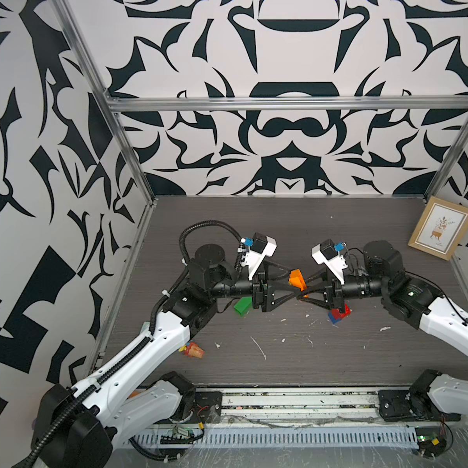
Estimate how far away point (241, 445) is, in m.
0.706
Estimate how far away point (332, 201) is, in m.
1.259
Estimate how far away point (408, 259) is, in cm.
105.5
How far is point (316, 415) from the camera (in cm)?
74.6
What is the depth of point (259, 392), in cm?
78.4
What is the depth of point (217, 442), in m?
0.711
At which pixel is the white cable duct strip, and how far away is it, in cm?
(309, 437), 72.0 cm
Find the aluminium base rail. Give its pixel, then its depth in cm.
(195, 408), 74.5 cm
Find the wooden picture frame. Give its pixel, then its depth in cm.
(441, 226), 101.8 cm
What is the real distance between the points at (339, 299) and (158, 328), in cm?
34.5
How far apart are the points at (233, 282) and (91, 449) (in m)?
0.322
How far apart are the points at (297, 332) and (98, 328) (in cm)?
62.3
